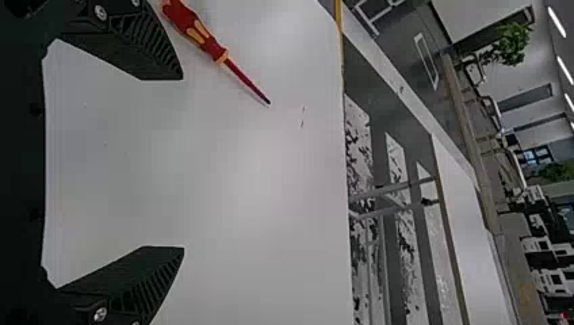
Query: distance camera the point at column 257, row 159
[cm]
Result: Close to 42.9 cm.
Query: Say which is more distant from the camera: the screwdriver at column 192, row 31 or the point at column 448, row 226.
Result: The farther one is the point at column 448, row 226.
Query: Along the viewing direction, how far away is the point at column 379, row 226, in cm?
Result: The point at column 379, row 226 sits about 174.5 cm away.
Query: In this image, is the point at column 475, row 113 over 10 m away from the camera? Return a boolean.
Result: False
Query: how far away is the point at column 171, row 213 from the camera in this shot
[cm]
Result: I'd say 30.8 cm.
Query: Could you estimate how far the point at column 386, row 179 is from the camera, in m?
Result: 2.582 m, roughly.
